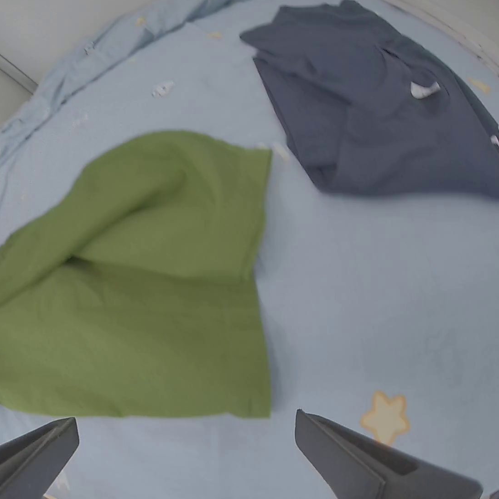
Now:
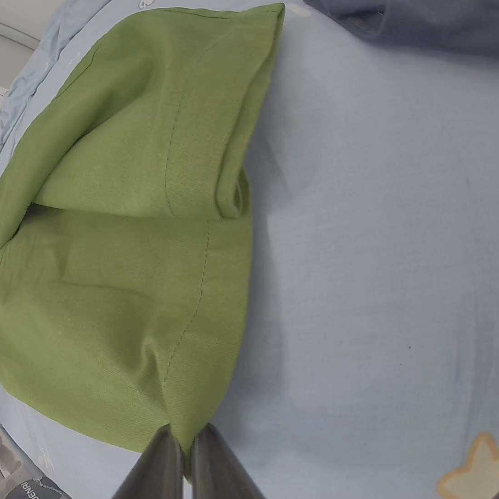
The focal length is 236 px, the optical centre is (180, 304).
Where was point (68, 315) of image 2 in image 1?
[121, 342]
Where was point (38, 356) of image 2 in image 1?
[76, 377]
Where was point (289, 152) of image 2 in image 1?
[268, 250]
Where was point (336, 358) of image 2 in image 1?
[295, 354]
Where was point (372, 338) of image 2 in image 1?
[311, 342]
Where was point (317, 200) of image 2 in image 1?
[282, 277]
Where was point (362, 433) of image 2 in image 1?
[314, 390]
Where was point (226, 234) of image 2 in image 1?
[235, 294]
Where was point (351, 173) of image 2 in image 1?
[299, 263]
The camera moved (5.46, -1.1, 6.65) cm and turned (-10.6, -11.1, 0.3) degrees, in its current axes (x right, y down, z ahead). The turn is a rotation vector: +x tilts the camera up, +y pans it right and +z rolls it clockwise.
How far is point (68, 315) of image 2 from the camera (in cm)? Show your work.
Same point in image 1: (121, 342)
Lens distortion: too large to triangulate
Estimated depth ≈ 13.0 cm
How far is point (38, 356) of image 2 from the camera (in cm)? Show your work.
Same point in image 1: (76, 377)
Lens distortion: too large to triangulate
Estimated depth ≈ 16.3 cm
